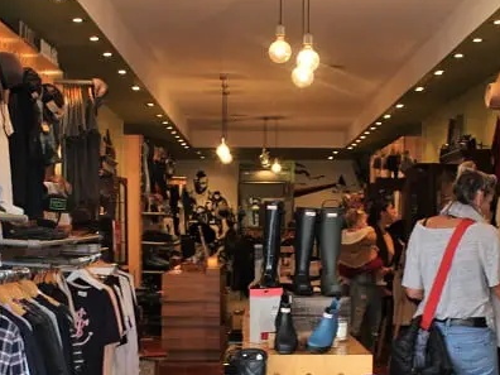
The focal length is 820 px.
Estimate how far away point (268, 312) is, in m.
3.81
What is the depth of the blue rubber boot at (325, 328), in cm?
346.9
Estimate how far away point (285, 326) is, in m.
3.48
